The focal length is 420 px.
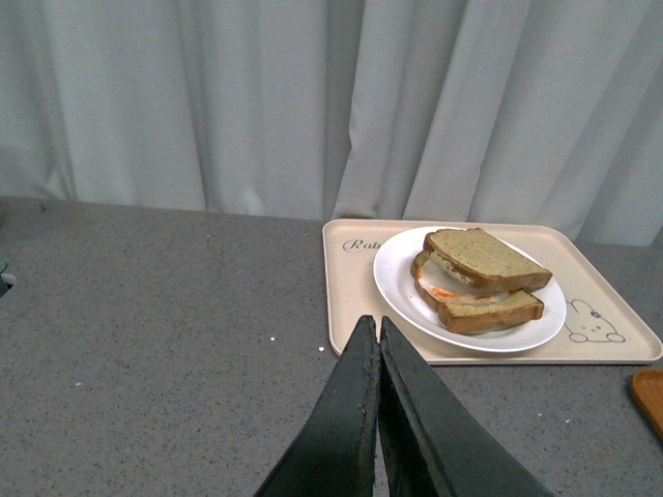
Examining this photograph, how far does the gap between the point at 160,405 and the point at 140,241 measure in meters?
0.275

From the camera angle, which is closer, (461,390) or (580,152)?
(461,390)

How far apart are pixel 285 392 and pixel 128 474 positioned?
139mm

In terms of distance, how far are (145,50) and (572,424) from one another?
0.625 m

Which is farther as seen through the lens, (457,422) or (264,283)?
(264,283)

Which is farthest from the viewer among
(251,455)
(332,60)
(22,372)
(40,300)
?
(332,60)

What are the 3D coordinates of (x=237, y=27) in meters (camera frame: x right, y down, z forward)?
(-0.111, -0.271, 0.490)

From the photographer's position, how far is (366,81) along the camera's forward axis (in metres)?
0.506

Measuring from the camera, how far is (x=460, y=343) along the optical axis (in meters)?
0.413

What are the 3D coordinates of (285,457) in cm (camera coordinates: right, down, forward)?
(-0.7, 3.0, 6.0)

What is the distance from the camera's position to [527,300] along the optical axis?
46.5 centimetres

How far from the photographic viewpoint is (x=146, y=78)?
20.67 inches

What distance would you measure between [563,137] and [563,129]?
0.011 m

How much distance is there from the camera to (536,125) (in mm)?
554

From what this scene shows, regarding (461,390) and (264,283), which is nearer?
(461,390)

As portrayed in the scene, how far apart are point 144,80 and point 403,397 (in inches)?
22.64

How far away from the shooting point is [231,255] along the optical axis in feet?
1.827

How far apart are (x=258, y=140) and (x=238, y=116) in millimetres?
40

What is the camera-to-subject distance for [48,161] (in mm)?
615

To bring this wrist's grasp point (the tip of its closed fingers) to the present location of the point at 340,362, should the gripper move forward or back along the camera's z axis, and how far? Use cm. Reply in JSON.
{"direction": "back", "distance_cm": 2.1}

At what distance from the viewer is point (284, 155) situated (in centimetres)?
58.1

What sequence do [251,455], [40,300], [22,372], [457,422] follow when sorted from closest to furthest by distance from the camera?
1. [457,422]
2. [251,455]
3. [22,372]
4. [40,300]

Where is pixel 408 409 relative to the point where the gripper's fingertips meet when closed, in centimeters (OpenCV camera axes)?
(0.3, 0.8, -3.2)

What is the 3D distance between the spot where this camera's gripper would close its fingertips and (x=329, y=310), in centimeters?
36.9

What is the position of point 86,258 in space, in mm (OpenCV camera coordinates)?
(-315, 5, 528)

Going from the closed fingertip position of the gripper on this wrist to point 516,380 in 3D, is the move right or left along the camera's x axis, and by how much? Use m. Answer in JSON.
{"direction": "right", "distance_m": 0.179}

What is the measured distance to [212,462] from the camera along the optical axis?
32.8cm
